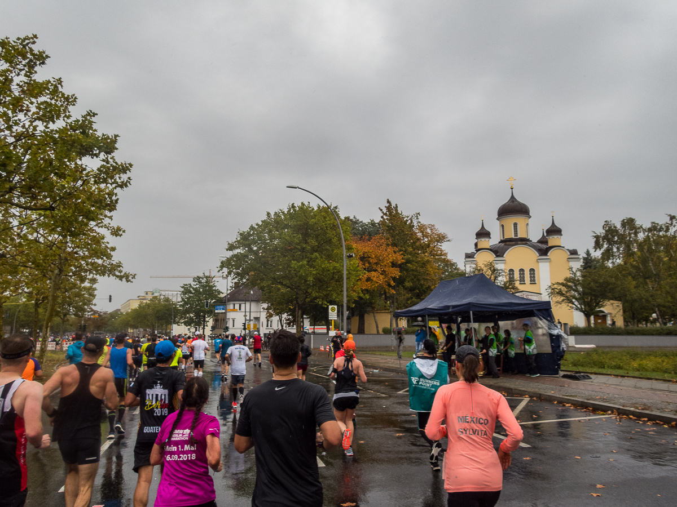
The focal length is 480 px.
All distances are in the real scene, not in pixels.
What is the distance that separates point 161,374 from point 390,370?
18165 mm

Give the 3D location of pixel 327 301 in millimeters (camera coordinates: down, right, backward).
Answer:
(4271, -986, -42812)

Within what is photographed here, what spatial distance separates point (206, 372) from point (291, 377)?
21277 mm

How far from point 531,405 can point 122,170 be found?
15.5 meters

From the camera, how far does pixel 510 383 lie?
15992 millimetres

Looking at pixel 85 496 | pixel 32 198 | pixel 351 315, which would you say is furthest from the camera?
pixel 351 315

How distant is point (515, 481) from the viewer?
6.03 metres

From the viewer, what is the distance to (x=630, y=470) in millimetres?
6477

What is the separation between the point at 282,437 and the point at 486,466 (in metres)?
1.46

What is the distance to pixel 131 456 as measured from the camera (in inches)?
291

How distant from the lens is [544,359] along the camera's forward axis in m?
18.2

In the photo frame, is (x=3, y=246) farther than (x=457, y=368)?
Yes

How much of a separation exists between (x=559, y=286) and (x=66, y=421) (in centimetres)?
5507

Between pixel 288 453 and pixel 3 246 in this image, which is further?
pixel 3 246

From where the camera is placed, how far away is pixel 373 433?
8.84m

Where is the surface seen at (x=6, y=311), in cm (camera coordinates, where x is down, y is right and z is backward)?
(802, -4560, -6562)

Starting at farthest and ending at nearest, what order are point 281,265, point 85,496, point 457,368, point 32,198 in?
1. point 281,265
2. point 32,198
3. point 85,496
4. point 457,368

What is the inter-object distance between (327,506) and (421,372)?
2140mm

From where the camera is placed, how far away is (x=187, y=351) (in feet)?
80.4

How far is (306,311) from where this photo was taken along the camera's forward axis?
5309 centimetres

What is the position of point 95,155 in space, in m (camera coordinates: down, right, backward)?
(-3.41, -8.45, -16.62)

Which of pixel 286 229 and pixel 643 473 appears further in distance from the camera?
pixel 286 229

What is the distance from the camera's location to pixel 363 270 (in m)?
43.8
